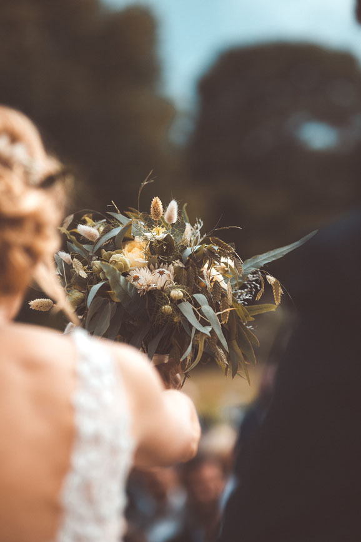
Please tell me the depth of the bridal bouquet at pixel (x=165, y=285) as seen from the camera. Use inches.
47.6 inches, roughly.
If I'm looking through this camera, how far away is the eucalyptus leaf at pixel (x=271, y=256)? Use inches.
Close to 49.3 inches.
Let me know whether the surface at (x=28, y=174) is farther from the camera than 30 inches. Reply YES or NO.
YES
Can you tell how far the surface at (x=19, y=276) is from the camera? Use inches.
Estimated at 36.8 inches.
